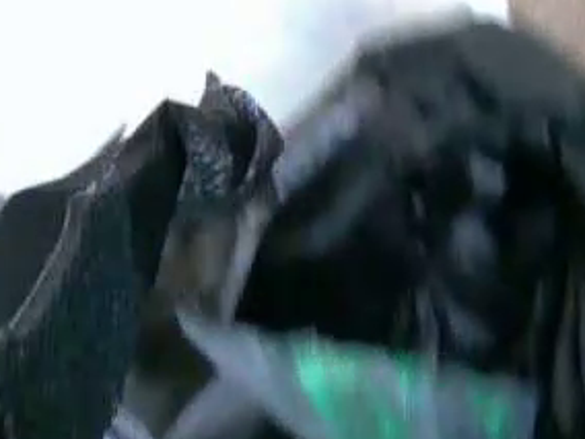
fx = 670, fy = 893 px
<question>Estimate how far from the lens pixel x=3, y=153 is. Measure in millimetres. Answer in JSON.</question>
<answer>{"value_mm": 863}</answer>
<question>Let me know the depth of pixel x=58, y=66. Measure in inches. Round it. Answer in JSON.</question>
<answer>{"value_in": 30}</answer>
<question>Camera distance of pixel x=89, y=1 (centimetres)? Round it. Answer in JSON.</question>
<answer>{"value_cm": 71}</answer>
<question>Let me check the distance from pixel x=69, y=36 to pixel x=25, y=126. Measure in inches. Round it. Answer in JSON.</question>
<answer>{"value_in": 5}</answer>
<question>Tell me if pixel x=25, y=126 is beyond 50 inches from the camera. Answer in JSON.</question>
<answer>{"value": false}</answer>
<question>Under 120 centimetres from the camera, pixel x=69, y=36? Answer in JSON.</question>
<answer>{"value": true}</answer>
